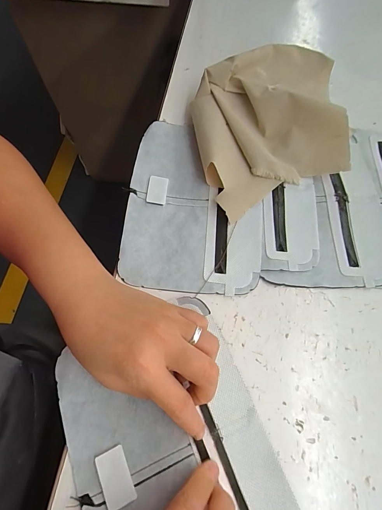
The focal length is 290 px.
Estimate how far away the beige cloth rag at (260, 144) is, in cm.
30.6
